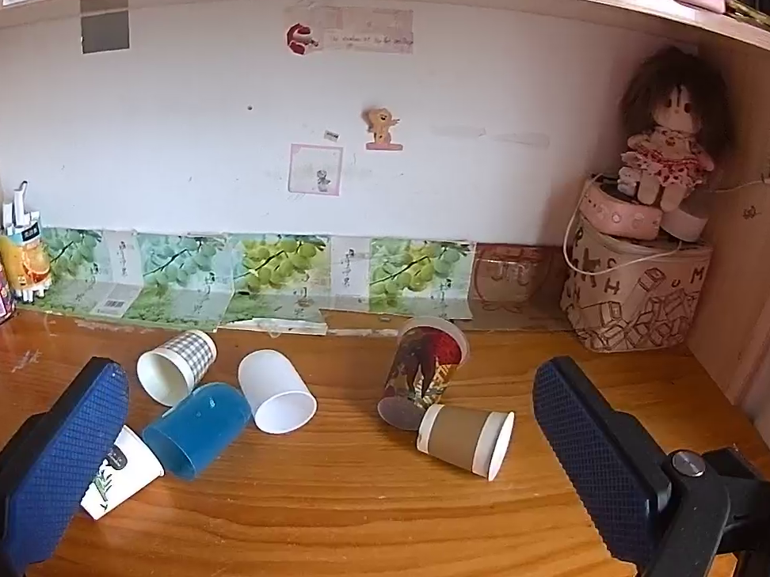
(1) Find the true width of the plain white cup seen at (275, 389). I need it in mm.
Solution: 62
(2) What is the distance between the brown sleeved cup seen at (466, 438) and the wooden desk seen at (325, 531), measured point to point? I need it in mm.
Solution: 155
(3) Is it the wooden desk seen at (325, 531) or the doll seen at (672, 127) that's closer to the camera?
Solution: wooden desk
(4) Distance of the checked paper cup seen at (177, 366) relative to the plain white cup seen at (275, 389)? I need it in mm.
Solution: 111
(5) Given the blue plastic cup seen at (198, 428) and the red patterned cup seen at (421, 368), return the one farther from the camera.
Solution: red patterned cup
